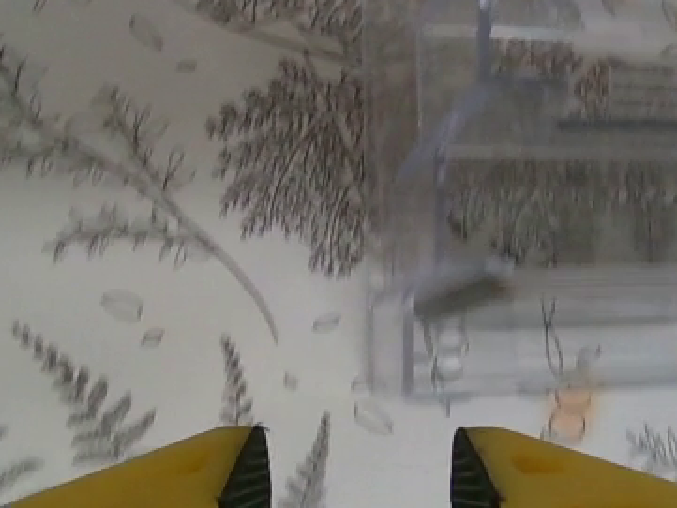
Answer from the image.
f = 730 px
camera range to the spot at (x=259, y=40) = 16.1 cm.
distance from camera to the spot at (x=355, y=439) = 16.6 cm.
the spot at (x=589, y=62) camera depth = 17.4 cm.
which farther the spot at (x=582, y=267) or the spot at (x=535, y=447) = The spot at (x=582, y=267).
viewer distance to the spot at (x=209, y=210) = 16.0 cm.
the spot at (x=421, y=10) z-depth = 16.7 cm.
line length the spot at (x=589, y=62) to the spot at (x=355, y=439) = 10.5 cm.
